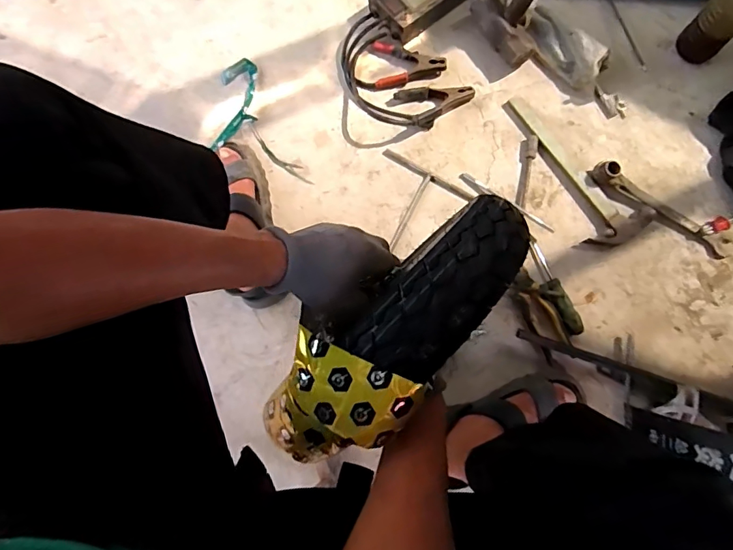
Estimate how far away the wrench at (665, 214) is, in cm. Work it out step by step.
Edge pixels: (596, 165), (721, 260)
Real size parallel to the image plane ≈ 27.5 cm
Size in pixels = sqrt((721 - 596)^2 + (260 - 165)^2) = 157 px
Focal length ≈ 470 px
Depth = focal length * real size / size in pixels = 470 * 27.5 / 157 = 82.3 cm
